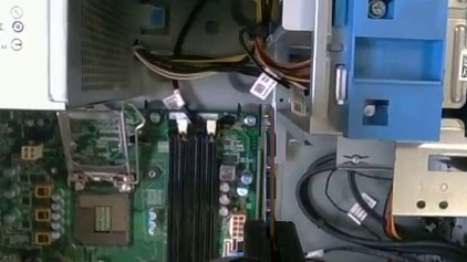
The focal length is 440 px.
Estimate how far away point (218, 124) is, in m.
0.33
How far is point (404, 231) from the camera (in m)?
0.33
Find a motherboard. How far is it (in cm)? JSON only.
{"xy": [78, 199], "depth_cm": 33.7}
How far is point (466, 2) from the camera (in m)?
0.19
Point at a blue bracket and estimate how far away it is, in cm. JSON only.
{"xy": [392, 6], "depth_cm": 17.9}
